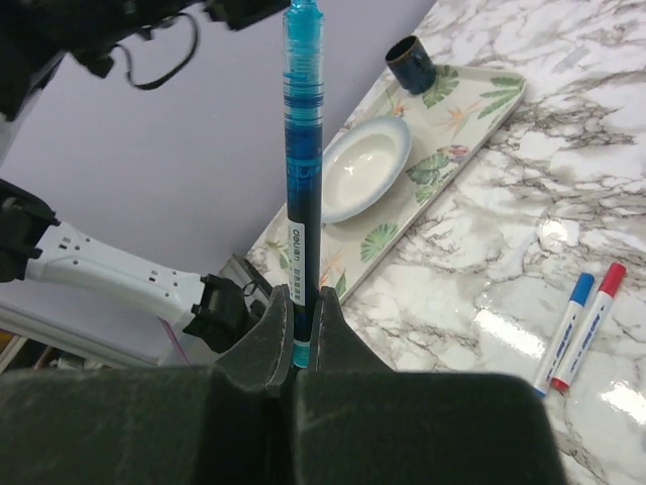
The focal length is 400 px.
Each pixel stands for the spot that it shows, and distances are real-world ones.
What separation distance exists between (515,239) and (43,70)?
45.1 centimetres

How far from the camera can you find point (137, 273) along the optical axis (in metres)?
0.495

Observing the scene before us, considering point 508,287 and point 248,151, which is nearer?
point 508,287

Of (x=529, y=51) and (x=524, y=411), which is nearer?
(x=524, y=411)

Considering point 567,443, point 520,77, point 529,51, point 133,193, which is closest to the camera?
point 567,443

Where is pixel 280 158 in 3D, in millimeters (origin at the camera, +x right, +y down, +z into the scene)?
(-97, -184, 842)

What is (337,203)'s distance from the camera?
652 mm

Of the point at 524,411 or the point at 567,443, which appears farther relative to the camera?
the point at 567,443

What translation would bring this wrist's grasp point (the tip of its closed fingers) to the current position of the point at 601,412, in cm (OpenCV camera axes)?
(22.2, 11.2, 15.7)

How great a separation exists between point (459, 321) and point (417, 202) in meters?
0.195

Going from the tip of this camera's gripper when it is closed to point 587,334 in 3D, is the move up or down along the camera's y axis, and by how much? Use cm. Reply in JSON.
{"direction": "down", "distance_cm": 5.7}

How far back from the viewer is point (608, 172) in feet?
1.326

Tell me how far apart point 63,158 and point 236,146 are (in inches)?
11.79

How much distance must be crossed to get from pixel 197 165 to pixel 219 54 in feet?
0.681

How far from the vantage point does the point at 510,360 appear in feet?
1.222

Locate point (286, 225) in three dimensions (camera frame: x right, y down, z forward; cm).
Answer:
(-7.7, -3.7, 77.4)

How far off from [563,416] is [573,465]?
0.035m

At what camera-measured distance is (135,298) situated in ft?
1.623

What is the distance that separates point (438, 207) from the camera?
21.16 inches

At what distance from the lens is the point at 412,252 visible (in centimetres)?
52.6

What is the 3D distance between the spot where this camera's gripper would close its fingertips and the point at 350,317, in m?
0.401

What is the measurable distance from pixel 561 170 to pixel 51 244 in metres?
0.582

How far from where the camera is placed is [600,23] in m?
0.517

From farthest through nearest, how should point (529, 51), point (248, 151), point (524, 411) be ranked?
point (248, 151), point (529, 51), point (524, 411)

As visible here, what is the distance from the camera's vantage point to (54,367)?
80.65 inches

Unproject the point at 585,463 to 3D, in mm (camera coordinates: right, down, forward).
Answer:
(197, 166, 297)

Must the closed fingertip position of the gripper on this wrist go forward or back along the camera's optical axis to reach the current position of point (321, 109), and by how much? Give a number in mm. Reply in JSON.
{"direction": "back", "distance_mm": 54}
